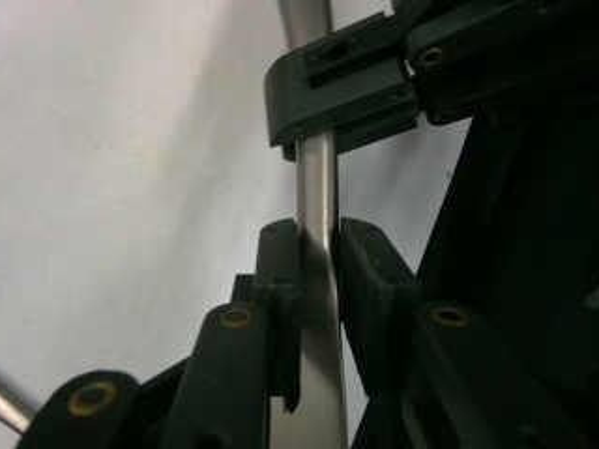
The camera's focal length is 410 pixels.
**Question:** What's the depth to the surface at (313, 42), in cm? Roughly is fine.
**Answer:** The surface at (313, 42) sits about 9 cm away.

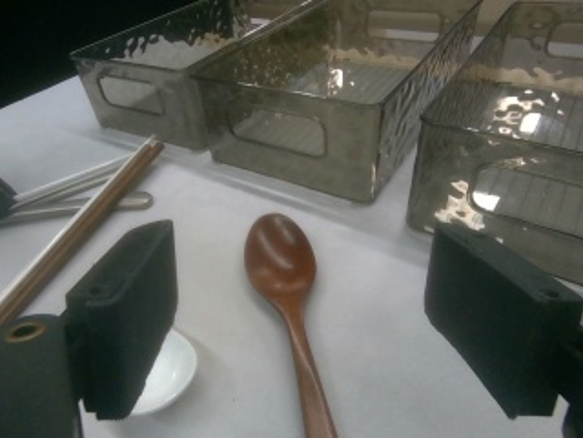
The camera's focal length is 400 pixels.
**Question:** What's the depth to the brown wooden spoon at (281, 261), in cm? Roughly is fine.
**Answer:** The brown wooden spoon at (281, 261) sits about 23 cm away.

